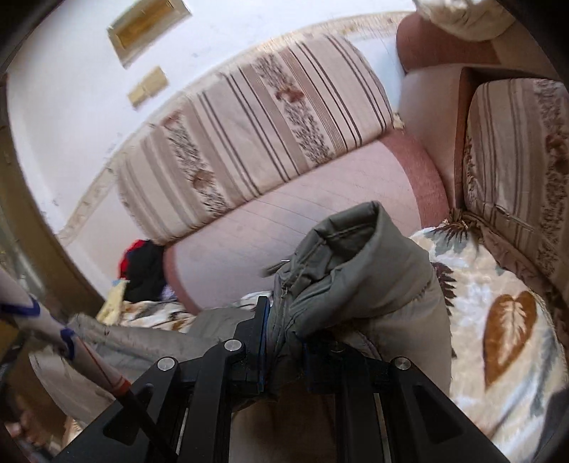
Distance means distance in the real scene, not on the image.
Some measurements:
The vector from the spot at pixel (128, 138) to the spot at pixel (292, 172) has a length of twenty-seven inches.
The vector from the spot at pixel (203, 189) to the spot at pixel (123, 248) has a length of twenty-nine inches.
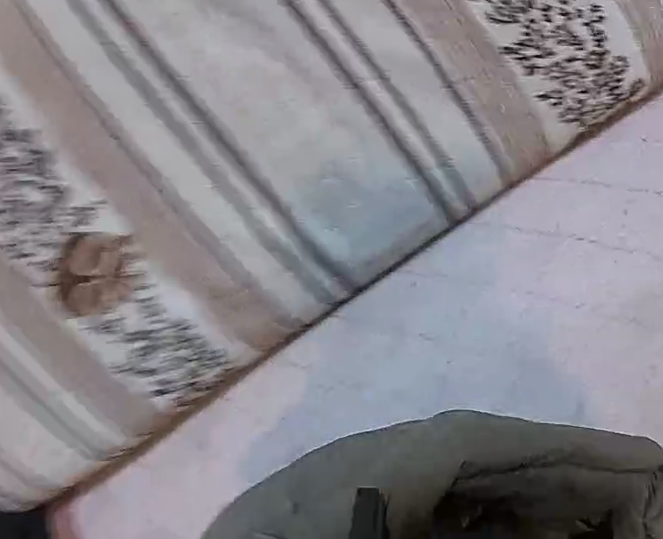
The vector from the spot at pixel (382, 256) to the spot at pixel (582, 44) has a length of six inches.
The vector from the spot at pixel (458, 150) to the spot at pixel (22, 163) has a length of nine inches.
